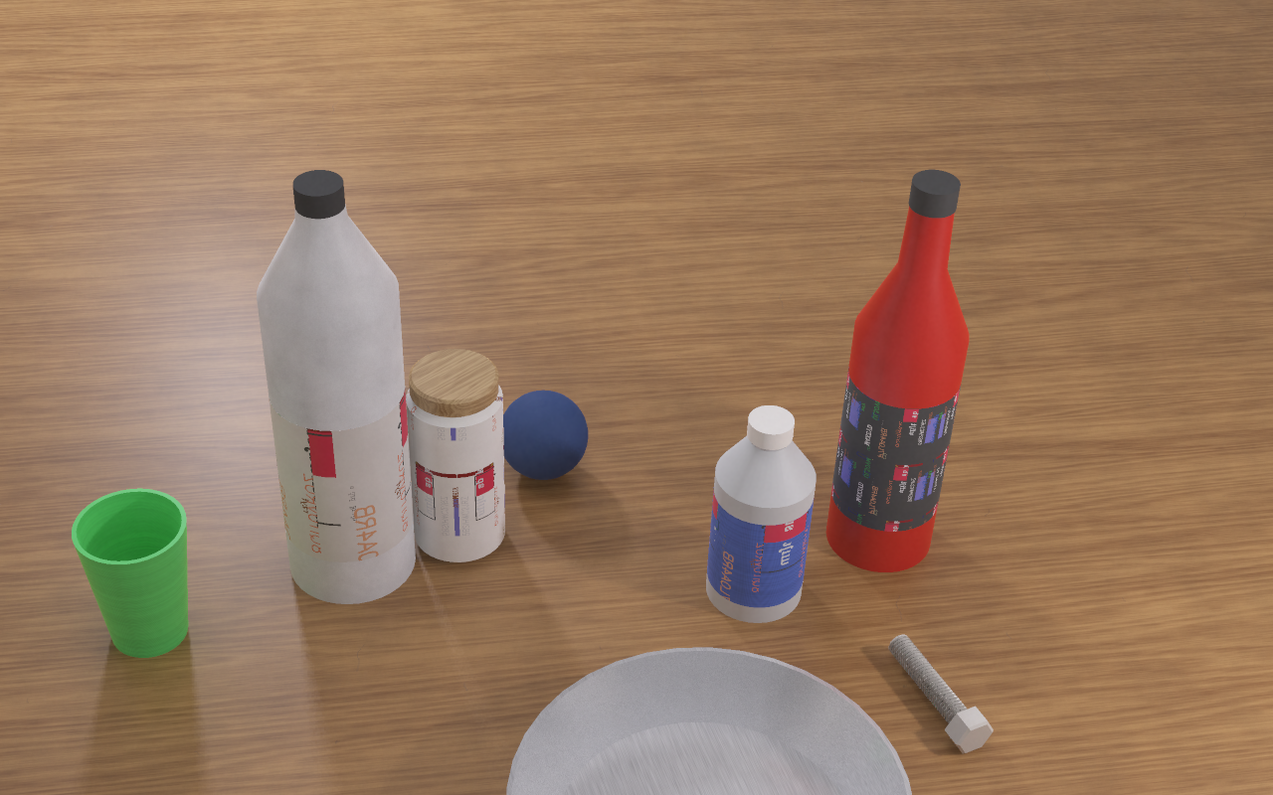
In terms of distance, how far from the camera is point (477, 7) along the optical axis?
1.92 meters

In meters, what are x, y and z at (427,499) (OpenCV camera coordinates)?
(-0.144, 0.070, 1.199)

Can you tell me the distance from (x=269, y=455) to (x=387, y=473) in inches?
8.18

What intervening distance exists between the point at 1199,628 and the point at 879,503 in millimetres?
240

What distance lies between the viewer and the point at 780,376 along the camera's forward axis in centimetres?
141.9

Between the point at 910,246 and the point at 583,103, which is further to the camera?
the point at 583,103

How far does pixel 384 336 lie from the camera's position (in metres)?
1.08

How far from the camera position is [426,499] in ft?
3.94

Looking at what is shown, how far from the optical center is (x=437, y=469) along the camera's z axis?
1177 millimetres

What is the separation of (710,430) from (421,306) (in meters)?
0.29

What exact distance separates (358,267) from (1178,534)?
637 millimetres

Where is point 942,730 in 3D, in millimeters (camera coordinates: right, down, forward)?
(198, 216, 1130)

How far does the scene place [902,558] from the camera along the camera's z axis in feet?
4.06

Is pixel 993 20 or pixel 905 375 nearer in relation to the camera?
pixel 905 375

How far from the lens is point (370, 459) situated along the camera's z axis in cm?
112.8

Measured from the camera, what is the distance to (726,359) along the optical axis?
4.705 ft

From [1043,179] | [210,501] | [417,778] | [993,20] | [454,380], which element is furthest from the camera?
[993,20]
